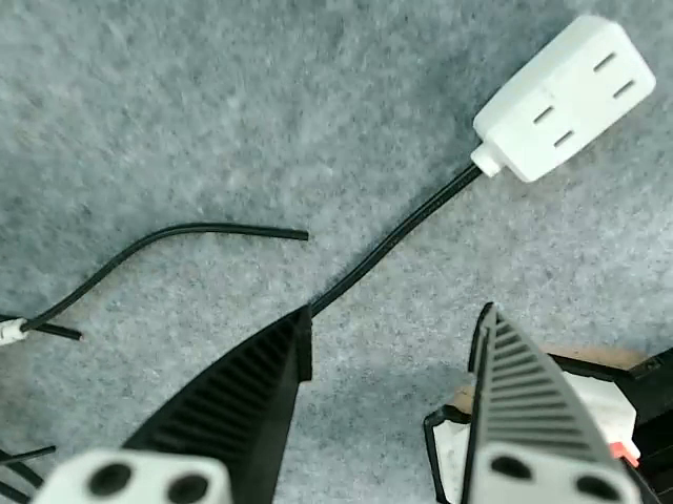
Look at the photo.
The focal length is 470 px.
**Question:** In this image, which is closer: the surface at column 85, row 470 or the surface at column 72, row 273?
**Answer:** surface at column 85, row 470

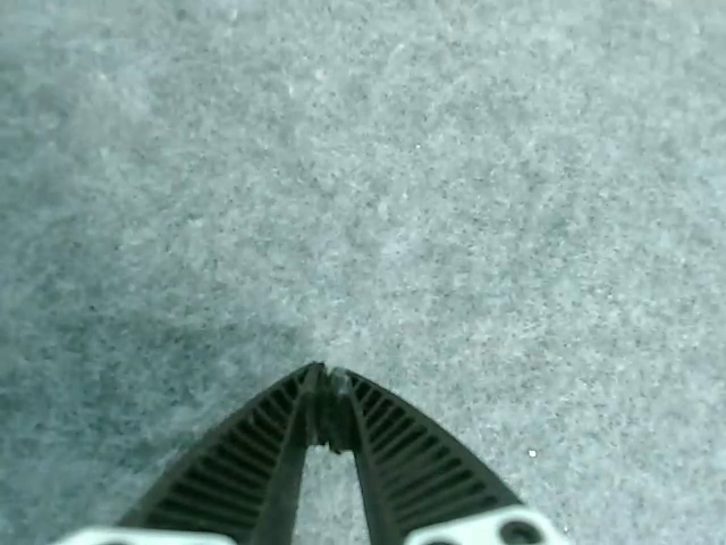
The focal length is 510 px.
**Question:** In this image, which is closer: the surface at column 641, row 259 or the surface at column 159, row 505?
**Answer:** surface at column 159, row 505

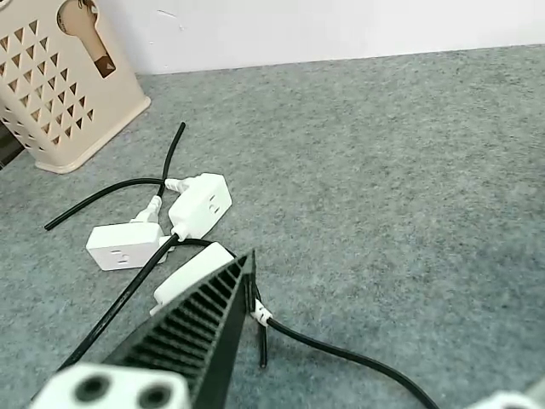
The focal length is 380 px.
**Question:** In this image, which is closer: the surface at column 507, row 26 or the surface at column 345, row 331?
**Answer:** surface at column 345, row 331

